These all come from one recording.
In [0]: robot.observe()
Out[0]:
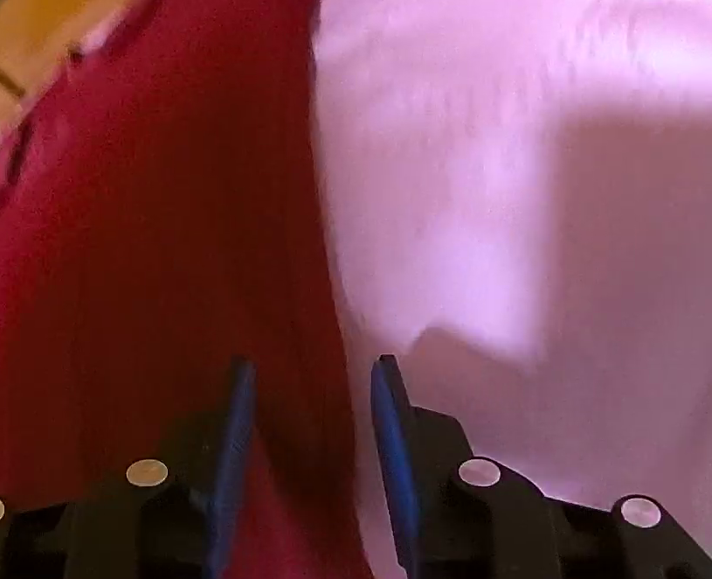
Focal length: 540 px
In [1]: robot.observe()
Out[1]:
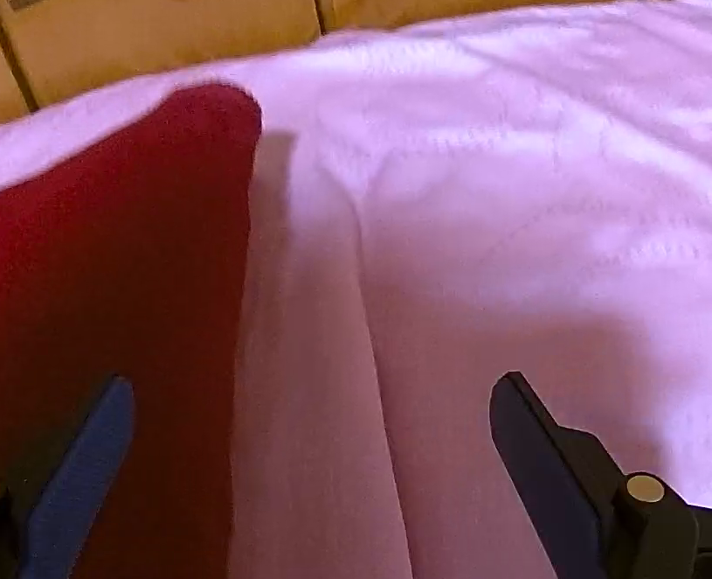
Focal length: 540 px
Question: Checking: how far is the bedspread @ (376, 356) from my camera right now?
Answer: 220 mm.

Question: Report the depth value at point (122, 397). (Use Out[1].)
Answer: 107 mm.

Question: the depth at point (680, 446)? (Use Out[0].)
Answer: 104 mm.

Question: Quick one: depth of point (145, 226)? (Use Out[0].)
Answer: 225 mm.

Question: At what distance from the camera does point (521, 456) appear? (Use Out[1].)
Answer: 100 mm.

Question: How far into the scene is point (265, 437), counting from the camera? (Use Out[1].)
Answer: 196 mm.

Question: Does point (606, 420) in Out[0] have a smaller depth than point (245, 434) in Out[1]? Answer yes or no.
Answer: Yes.

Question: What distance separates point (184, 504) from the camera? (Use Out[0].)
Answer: 78 mm.

